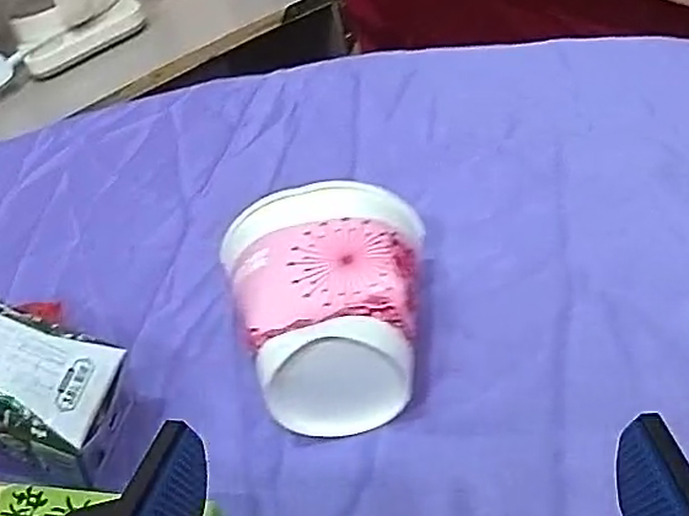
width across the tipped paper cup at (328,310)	6.5 cm
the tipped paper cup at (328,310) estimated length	9.7 cm
